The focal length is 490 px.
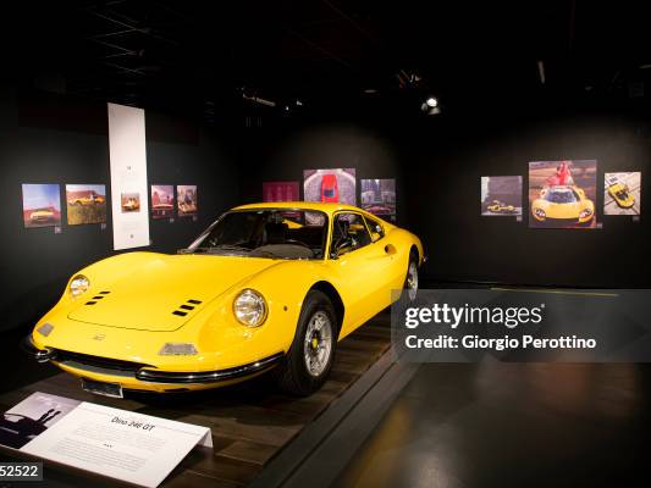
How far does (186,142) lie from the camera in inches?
320

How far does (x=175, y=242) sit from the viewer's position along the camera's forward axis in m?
8.05

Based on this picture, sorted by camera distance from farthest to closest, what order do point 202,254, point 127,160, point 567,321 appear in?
1. point 127,160
2. point 567,321
3. point 202,254

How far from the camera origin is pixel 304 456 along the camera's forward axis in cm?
267

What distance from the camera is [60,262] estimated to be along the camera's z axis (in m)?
6.13

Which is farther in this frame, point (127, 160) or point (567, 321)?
point (127, 160)

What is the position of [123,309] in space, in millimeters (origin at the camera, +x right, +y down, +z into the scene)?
(-1232, 399, 3011)

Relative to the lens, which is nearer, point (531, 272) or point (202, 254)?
point (202, 254)

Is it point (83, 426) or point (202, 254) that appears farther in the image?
point (202, 254)

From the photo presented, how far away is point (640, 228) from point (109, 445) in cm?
715

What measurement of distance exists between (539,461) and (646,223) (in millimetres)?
5538

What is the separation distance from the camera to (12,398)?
345 cm

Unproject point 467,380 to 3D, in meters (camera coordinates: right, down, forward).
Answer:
(1.11, 1.06, 3.86)

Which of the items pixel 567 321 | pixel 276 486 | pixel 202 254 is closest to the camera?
pixel 276 486

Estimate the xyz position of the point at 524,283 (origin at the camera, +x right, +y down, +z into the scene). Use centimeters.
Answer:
(303, 61, 754)

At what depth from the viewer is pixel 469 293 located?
23.4 feet

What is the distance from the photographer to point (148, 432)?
2514mm

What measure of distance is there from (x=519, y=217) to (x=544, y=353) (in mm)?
3434

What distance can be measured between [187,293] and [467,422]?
1.95 metres

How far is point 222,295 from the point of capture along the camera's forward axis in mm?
2968

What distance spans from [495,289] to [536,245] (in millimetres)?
1004

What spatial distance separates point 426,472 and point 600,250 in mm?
5794

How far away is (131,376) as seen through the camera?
2639mm
